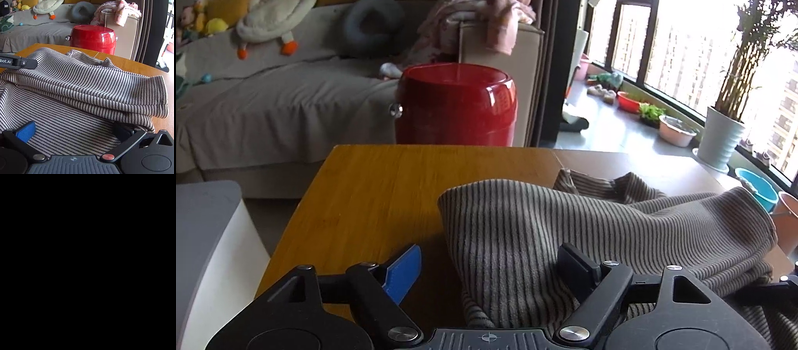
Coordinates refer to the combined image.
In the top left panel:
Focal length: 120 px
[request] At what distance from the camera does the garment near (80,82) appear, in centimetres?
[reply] The depth of the garment near (80,82) is 18 centimetres.
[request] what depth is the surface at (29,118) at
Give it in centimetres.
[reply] Measured from the camera, the surface at (29,118) is 13 centimetres away.
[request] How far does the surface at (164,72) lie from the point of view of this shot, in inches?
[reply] The estimated depth of the surface at (164,72) from the camera is 12 inches.
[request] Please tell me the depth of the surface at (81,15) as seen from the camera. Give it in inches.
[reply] In camera coordinates, the surface at (81,15) has a depth of 47 inches.
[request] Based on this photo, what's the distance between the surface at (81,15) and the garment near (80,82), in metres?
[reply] Straight-line distance, the surface at (81,15) to the garment near (80,82): 1.33 metres.
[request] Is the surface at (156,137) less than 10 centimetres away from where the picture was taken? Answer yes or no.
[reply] Yes
